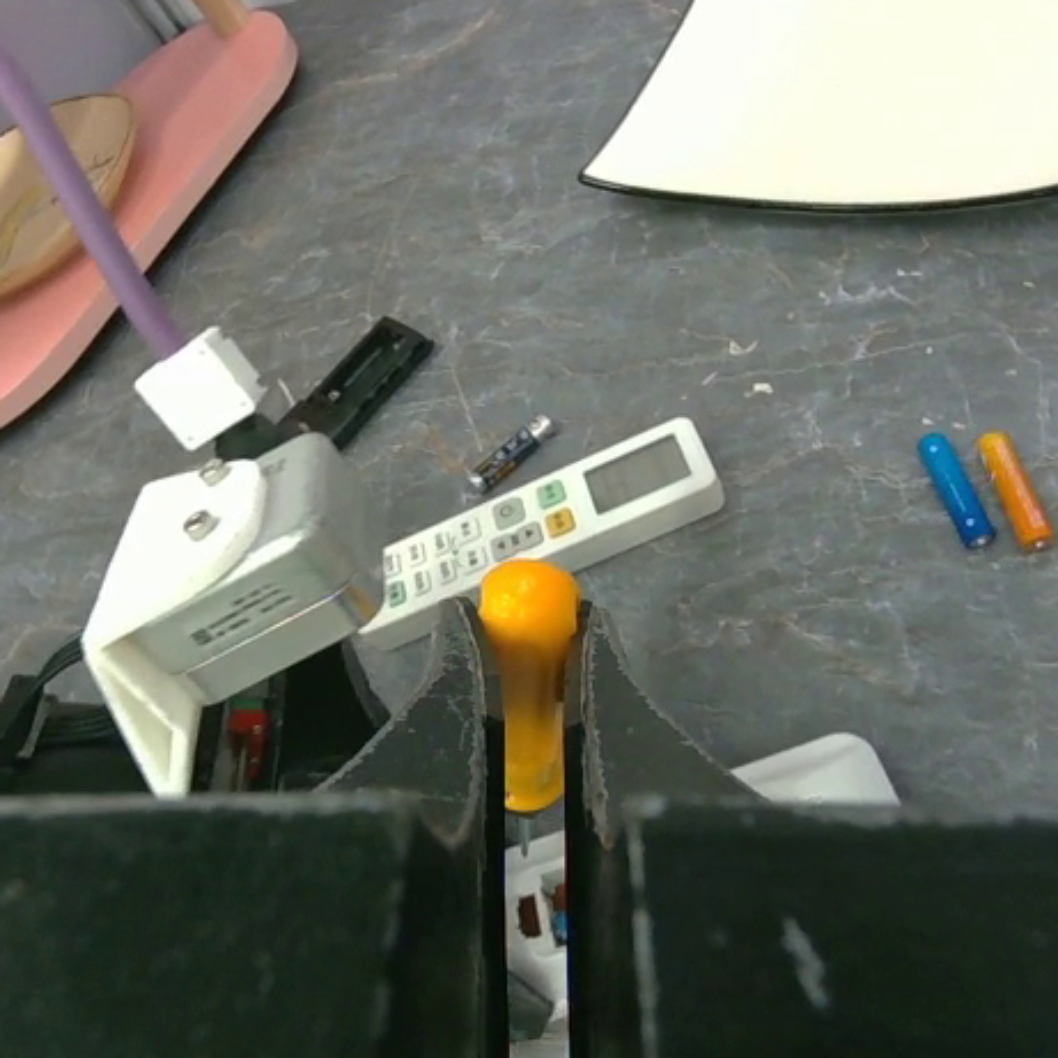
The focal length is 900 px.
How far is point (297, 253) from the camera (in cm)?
52.6
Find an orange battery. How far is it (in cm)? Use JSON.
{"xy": [997, 448], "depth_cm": 29.8}
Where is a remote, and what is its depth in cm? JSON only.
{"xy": [643, 487], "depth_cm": 32.9}
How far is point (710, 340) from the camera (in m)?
0.378
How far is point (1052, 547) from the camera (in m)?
0.283
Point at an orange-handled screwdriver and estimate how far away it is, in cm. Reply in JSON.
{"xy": [526, 597], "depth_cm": 12.8}
